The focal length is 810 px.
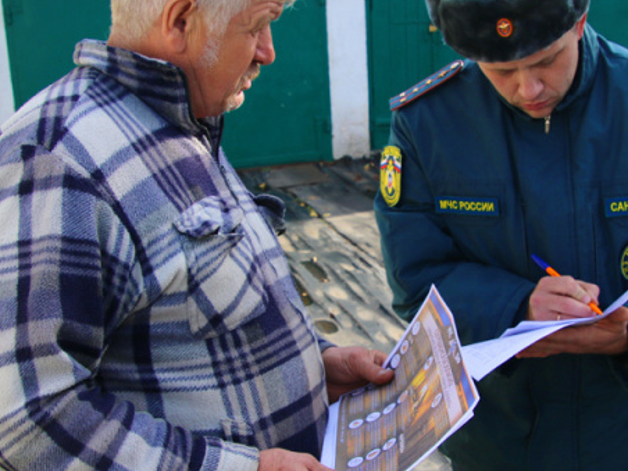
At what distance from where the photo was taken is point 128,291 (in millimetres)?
1217

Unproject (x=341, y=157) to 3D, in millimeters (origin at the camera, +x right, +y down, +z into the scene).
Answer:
(339, -964, 10050)

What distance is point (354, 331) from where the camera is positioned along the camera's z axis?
4.91 meters

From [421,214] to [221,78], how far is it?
2.15 ft

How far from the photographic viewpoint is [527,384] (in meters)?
1.78

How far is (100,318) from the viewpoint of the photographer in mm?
1190

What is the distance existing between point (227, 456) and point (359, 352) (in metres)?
0.50

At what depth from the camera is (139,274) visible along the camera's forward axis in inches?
48.3

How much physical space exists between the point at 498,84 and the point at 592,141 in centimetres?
24

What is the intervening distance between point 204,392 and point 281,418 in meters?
0.17

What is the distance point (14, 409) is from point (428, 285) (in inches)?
37.7

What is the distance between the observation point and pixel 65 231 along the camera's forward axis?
1168 mm

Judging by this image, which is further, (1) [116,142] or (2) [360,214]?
(2) [360,214]

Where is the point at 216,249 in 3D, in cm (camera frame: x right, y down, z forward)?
(-16, 2, 133)

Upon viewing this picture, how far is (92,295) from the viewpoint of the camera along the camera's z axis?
1.18 metres

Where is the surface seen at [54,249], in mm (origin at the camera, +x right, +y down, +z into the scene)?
(-363, 20, 1162)

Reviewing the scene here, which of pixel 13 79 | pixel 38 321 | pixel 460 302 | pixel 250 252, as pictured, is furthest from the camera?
pixel 13 79

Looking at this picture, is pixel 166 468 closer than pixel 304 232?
Yes

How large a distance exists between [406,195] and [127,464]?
956 millimetres

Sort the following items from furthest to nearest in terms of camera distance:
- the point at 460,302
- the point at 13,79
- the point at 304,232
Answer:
the point at 13,79, the point at 304,232, the point at 460,302

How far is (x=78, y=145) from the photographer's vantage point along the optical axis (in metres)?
1.24

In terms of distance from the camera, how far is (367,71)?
390 inches
